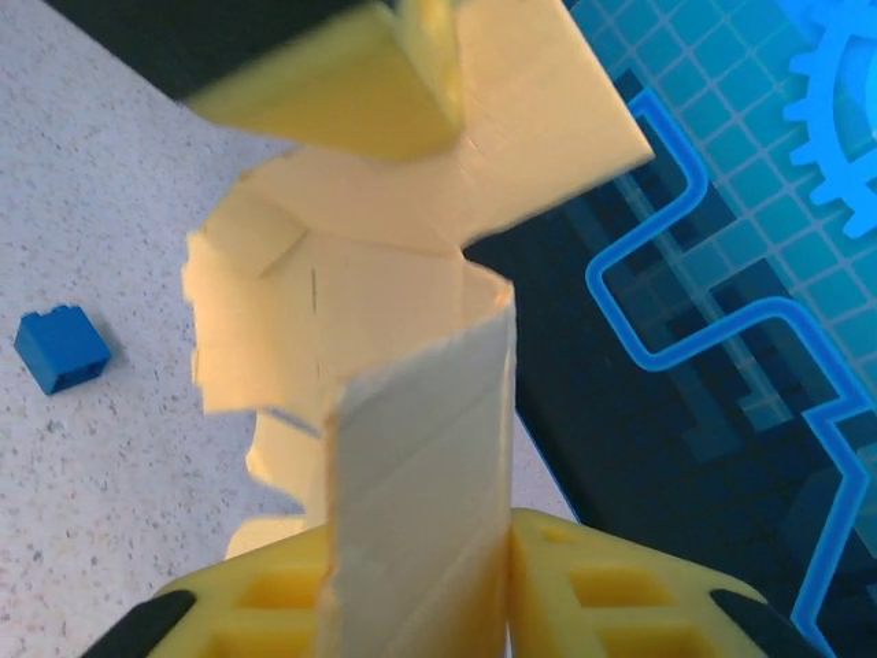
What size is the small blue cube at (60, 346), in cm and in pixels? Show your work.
Real size ≈ 4.5 cm
Edge pixels: (41, 316), (83, 382)
Size in pixels = √((83 − 41)² + (382 − 316)²) = 78 px
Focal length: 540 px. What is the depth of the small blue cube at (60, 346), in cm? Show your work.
Depth = focal length × real size / size in pixels = 540 × 4.5 / 78 = 31.2 cm
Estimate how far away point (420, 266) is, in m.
0.123
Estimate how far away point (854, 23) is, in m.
0.406
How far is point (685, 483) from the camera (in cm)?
53.4
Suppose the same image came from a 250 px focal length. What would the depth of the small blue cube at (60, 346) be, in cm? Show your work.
Depth = focal length × real size / size in pixels = 250 × 4.5 / 78 = 14.4 cm
